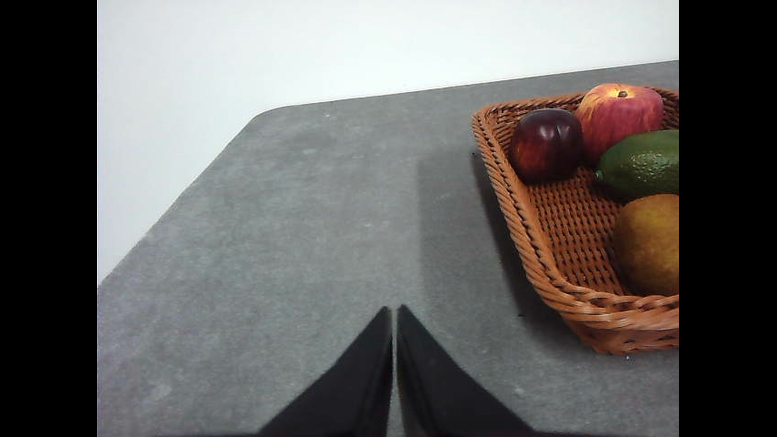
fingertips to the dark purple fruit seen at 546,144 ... Right 12.6 cm, up 0.8 cm and forward 24.1 cm.
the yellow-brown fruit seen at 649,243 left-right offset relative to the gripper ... Right 14.4 cm.
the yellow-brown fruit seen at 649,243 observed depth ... 23.6 cm.
